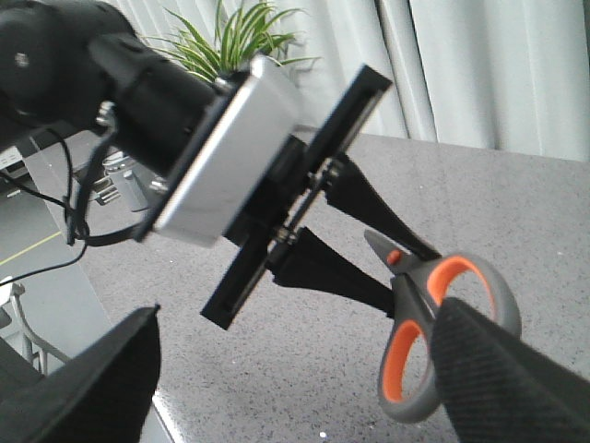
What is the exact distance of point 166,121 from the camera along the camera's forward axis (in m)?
0.227

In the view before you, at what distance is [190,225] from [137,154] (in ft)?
0.299

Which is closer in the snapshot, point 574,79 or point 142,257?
point 574,79

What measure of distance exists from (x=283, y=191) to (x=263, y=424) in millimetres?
297

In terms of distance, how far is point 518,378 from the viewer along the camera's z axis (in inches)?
3.00

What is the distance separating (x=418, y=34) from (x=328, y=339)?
1.656 ft

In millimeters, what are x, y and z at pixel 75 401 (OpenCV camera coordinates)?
(-36, 30, 73)

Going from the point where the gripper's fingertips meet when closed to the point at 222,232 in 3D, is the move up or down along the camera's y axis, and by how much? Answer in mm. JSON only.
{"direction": "up", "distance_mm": 24}

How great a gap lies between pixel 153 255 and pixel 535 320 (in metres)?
0.627

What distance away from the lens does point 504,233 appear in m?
0.558

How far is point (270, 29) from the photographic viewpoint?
104.5 centimetres

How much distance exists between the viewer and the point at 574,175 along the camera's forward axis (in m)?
0.607

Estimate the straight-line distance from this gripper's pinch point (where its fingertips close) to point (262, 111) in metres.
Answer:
0.080

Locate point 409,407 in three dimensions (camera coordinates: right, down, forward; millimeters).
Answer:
(49, 86, 201)

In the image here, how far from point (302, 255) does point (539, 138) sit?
57.2cm

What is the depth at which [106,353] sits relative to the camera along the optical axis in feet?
0.291

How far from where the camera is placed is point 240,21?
1.072m

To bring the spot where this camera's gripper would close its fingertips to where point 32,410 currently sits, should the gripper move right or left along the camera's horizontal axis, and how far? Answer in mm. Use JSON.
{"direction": "left", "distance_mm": 42}

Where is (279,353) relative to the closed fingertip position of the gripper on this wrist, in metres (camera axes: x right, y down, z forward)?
(-0.022, 0.126, 0.385)

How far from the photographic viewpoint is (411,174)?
759 mm

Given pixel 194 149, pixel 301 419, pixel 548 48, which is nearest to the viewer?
pixel 194 149

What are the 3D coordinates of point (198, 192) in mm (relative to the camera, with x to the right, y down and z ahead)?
(-36, -7, 164)

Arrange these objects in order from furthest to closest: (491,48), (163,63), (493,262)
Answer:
(491,48) > (493,262) > (163,63)

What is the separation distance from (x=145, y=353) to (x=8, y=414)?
3.2 cm

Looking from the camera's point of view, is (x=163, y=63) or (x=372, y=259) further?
(x=372, y=259)

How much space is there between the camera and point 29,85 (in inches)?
9.13

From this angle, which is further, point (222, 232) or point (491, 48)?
point (491, 48)
